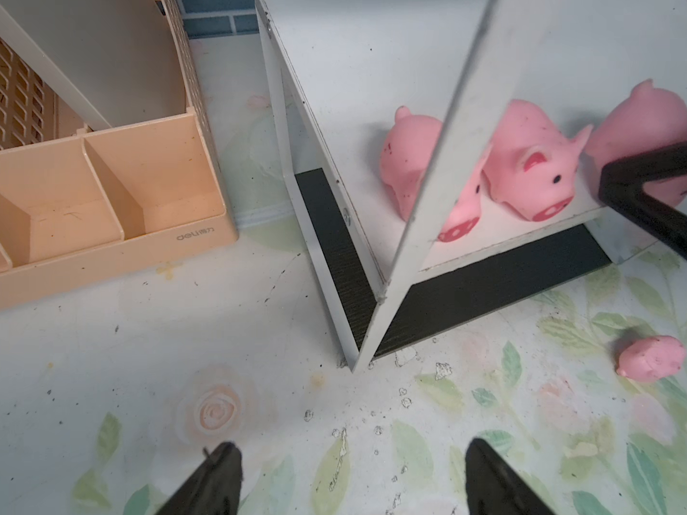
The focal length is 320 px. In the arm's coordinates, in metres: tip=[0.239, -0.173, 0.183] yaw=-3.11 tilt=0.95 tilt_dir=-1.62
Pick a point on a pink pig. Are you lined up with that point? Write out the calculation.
Pink pig: at (530, 170)
Where the gripper would land if it went straight down: (330, 442)
Error right in the image ≈ 0.065 m
Error up in the image ≈ 0.082 m
Image right, in the arm's axes = (cos(yaw), sin(yaw)) = (cos(-3.11), sin(-3.11)) = (-1.000, -0.032)
Image up, in the arm's axes = (-sin(yaw), cos(yaw)) = (0.032, -1.000)
Move = error right × image right + error up × image up = 0.065 × (-1.000, -0.032) + 0.082 × (0.032, -1.000) = (-0.062, -0.084) m
Target = tip + move = (0.239, -0.173) + (-0.062, -0.084) = (0.177, -0.257) m
Distance to move = √((-0.062)² + (-0.084)²) = 0.104 m
Lined up (within 0.02 m)? 0.104 ≥ 0.02, so no
